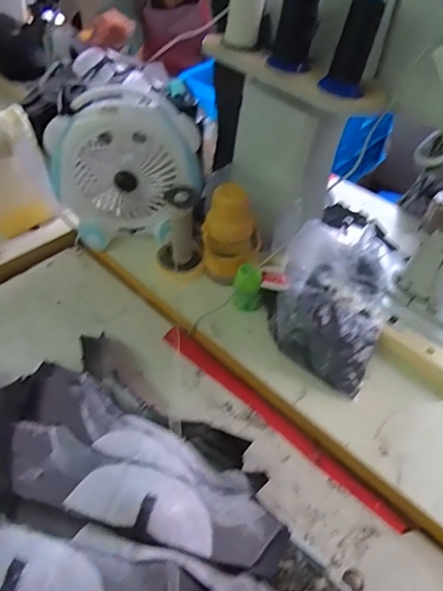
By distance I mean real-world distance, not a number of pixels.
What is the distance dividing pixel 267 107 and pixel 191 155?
0.153 m

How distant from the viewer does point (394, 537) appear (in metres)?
0.568

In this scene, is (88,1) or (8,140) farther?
(88,1)

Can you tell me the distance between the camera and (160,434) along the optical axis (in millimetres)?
552

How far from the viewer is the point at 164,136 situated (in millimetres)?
772

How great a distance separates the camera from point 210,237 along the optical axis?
2.515 feet

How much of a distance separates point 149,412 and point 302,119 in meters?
0.516

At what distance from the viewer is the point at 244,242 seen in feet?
2.602

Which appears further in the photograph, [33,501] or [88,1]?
[88,1]

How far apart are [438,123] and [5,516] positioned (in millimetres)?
664

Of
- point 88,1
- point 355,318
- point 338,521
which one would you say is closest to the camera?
point 338,521

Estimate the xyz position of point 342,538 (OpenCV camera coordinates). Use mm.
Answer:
(148, 298, 566)

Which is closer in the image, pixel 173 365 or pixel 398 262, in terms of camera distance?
pixel 173 365

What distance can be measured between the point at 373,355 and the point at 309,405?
5.10 inches

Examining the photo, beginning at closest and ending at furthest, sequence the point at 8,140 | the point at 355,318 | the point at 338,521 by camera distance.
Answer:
the point at 338,521 < the point at 355,318 < the point at 8,140

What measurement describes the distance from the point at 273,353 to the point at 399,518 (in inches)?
10.82

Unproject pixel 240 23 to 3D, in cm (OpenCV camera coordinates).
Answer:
(2.8, -39.1, 66.5)

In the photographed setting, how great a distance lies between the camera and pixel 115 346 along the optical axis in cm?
71.7

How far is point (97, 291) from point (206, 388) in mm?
285

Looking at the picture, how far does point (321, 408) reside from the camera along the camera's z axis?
0.663 metres

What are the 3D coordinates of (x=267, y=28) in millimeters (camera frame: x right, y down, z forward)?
(68, -396, 684)

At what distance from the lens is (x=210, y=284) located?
2.698ft

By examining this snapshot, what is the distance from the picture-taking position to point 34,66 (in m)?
1.420
